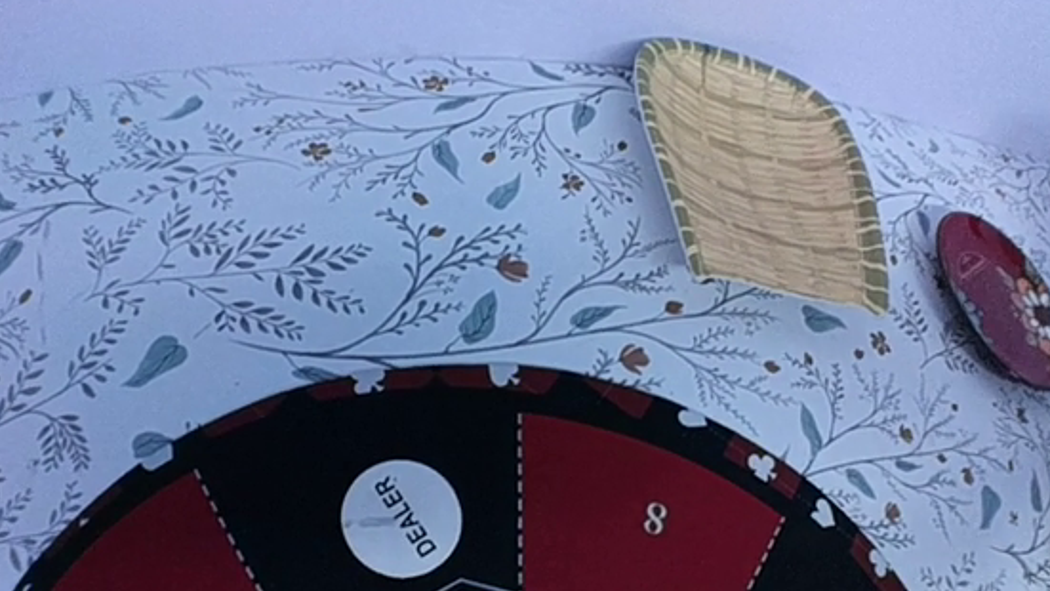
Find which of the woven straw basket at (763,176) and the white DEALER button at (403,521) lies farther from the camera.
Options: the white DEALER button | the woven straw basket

the woven straw basket

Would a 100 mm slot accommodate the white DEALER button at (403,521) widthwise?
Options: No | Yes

Yes

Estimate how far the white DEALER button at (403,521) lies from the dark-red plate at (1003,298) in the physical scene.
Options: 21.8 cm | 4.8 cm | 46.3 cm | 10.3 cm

46.3 cm

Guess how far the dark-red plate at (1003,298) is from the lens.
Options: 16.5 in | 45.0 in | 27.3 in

16.5 in

